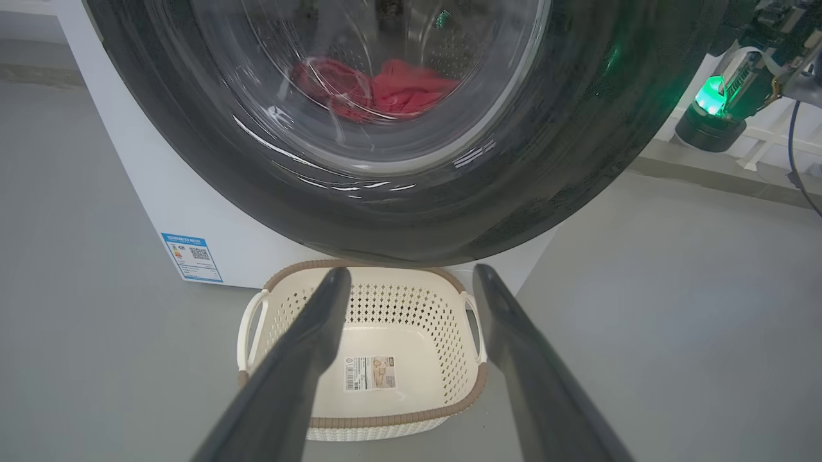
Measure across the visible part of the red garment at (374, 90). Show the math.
True span ≈ 19.6 cm
Opposite edges: (301, 89), (449, 92)
Span in the image = √((449 − 301)² + (92 − 89)²) = 148 px
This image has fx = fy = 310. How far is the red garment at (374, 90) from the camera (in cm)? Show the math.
Distance from the camera = focal length × true span ÷ span in the image = 310 × 19.6 ÷ 148 = 41.1 cm
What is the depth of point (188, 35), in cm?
28.8
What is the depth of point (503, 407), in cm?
50.8
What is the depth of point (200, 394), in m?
0.450
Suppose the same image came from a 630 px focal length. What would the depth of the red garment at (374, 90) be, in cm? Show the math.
Distance from the camera = focal length × true span ÷ span in the image = 630 × 19.6 ÷ 148 = 83.4 cm
